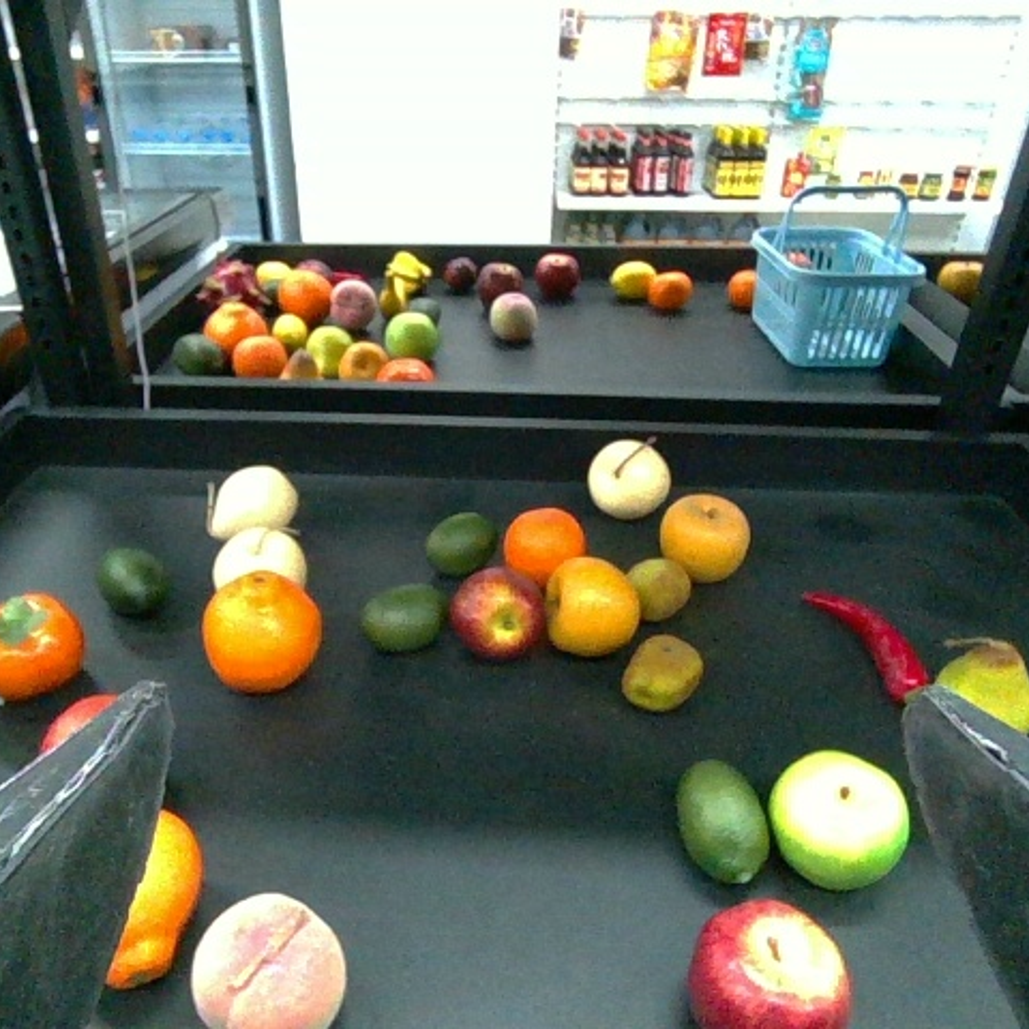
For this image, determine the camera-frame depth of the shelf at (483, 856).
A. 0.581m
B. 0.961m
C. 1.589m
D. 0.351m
A. 0.581m
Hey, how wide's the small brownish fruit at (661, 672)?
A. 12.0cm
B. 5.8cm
B. 5.8cm
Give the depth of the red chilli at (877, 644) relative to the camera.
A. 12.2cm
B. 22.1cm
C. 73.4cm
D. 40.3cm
C. 73.4cm
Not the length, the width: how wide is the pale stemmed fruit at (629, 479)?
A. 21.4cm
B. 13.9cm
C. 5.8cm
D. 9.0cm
D. 9.0cm
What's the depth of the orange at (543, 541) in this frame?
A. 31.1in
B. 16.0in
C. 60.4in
A. 31.1in
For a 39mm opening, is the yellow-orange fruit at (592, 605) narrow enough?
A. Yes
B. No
B. No
